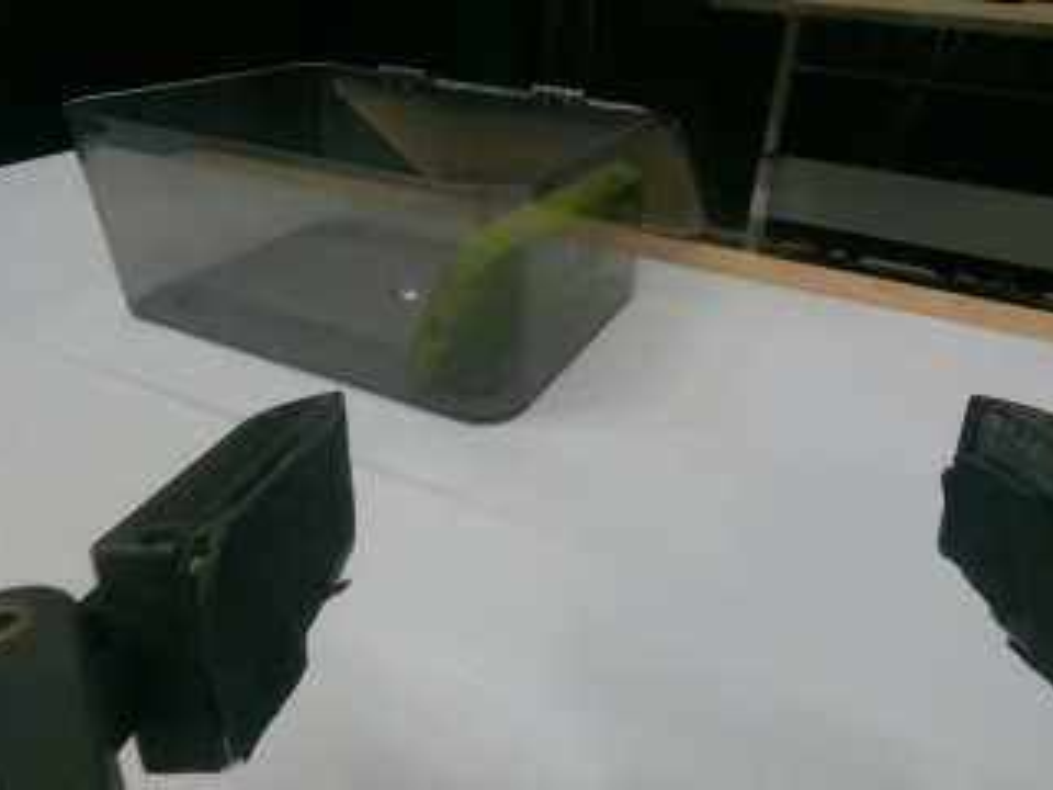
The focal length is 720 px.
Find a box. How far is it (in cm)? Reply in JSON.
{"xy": [363, 222], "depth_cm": 26.4}
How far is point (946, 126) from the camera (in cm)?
157.4
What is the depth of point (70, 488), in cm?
24.8
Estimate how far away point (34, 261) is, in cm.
40.6
